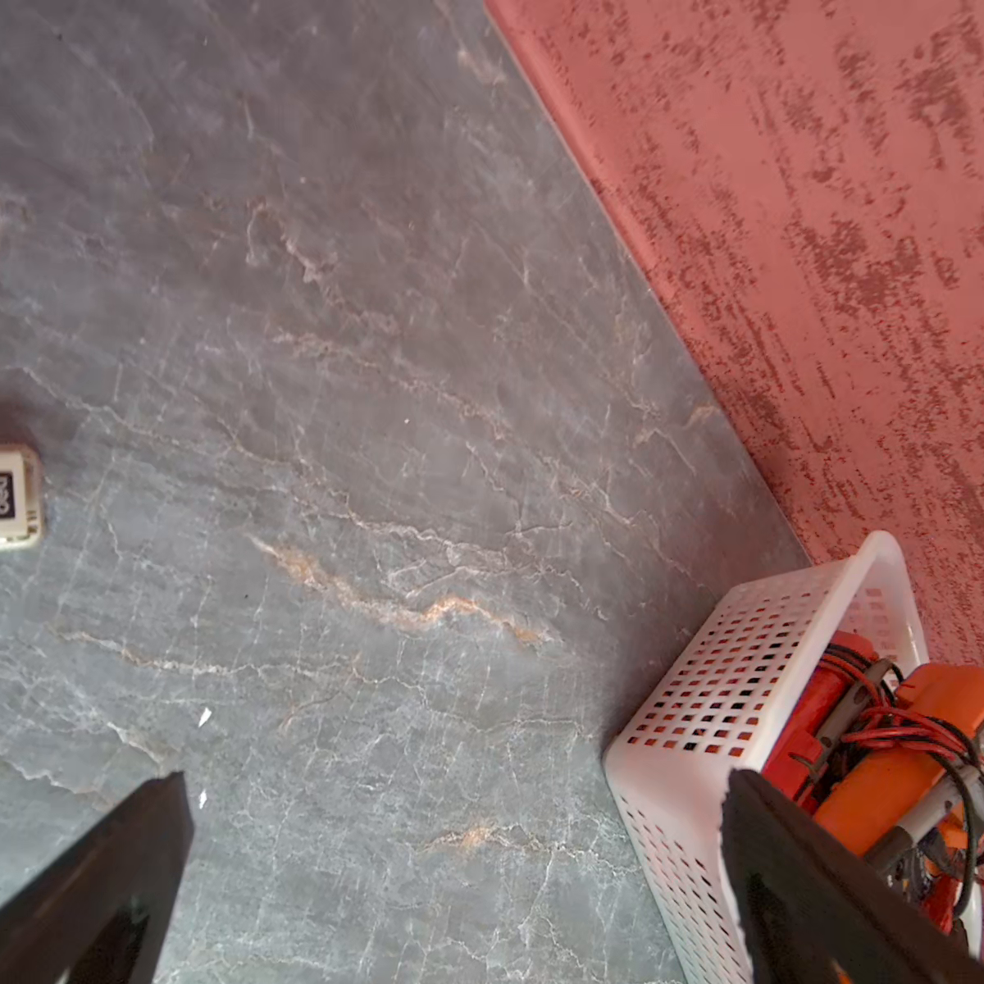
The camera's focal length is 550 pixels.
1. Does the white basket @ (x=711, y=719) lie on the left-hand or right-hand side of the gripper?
right
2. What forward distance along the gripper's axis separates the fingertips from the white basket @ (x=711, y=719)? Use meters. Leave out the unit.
0.155
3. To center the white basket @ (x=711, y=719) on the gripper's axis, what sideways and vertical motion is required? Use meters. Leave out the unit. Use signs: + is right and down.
0.143, 0.156
